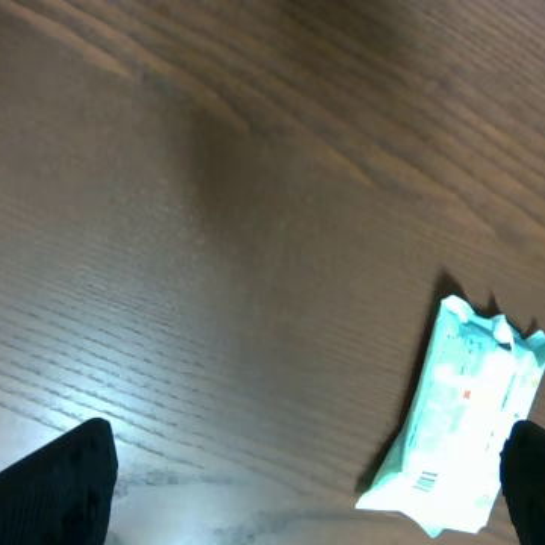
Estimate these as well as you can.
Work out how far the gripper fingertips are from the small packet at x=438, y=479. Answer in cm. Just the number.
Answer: 21
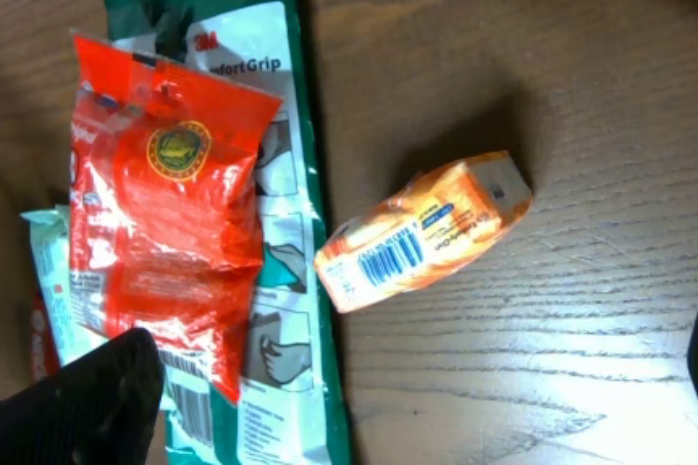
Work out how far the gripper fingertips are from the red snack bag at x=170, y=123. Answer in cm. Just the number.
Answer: 17
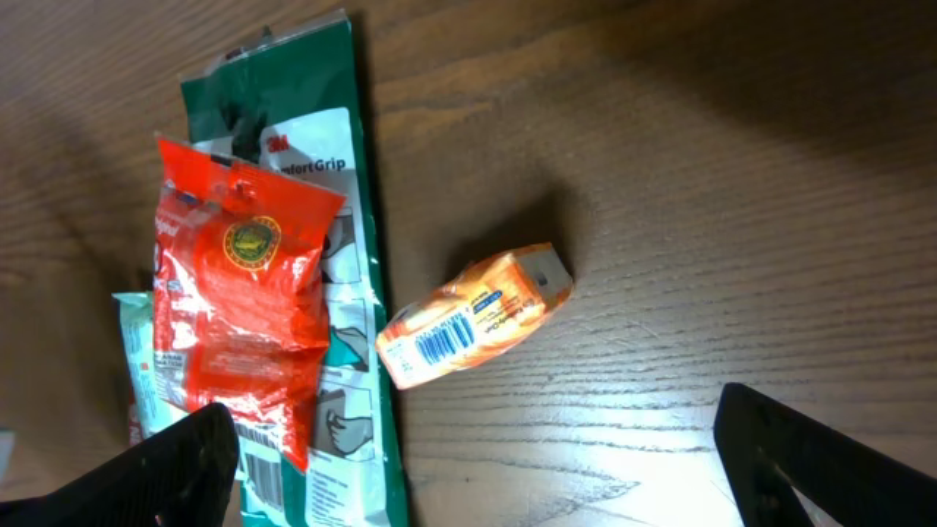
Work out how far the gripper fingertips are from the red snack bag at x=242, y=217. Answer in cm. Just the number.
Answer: 18
